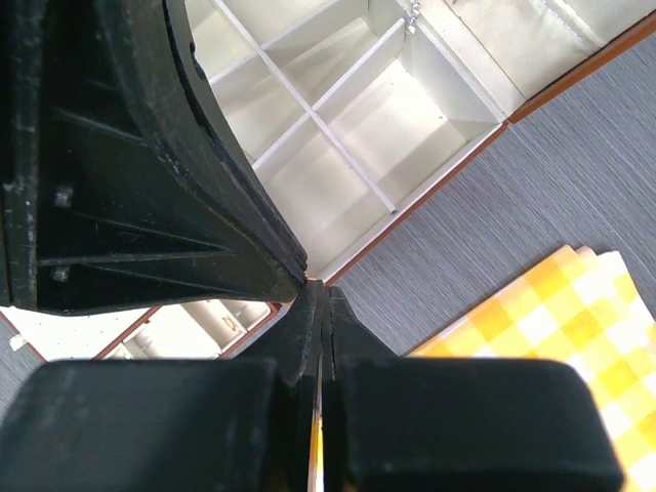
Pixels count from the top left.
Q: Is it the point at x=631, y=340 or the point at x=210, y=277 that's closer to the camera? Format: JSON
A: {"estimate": "point at x=210, y=277"}
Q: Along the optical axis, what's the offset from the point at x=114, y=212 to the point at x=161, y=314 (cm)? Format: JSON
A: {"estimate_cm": 20.2}
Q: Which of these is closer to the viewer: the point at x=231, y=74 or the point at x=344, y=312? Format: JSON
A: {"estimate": "point at x=344, y=312"}
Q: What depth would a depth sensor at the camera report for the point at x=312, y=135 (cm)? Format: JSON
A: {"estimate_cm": 29.2}
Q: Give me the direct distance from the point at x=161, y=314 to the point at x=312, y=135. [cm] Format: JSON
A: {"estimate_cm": 17.4}
